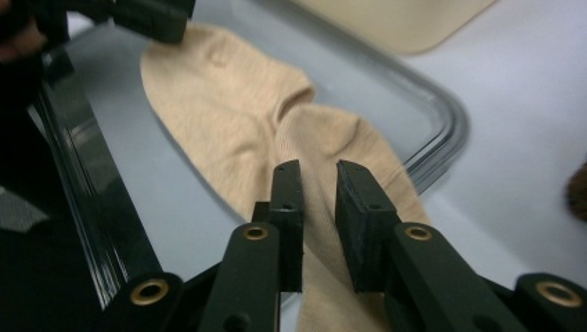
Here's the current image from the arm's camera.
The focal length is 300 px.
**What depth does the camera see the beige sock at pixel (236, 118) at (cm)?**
16.1 centimeters.

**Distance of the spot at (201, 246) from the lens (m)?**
0.148 meters.

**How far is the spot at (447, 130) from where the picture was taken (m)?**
0.155 meters.

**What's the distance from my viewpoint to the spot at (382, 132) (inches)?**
6.4 inches.

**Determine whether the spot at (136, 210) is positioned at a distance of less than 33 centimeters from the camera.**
Yes.

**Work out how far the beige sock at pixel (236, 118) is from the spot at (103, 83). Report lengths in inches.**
5.7 inches.

